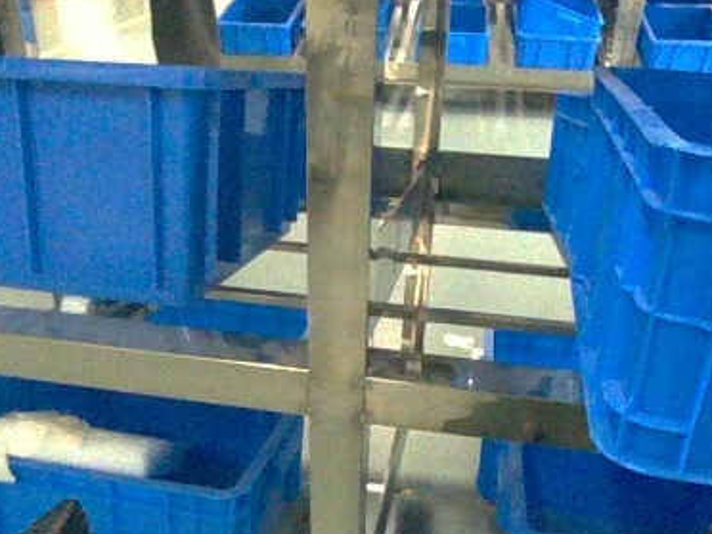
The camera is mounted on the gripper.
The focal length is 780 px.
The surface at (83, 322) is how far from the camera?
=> ~576 mm
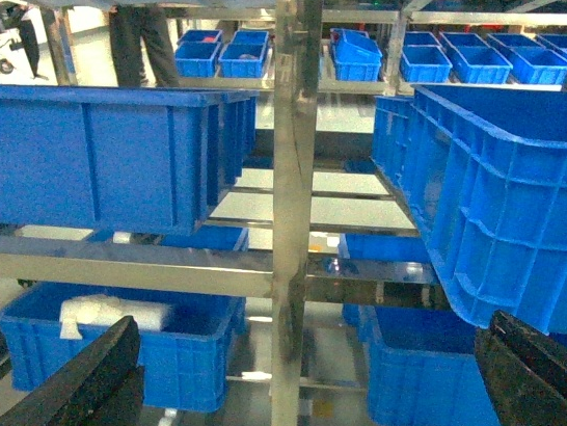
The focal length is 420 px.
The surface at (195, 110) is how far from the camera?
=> ~488 mm
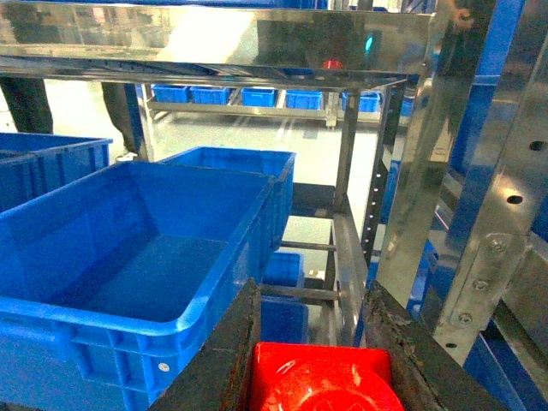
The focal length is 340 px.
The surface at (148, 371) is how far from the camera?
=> ~296 mm
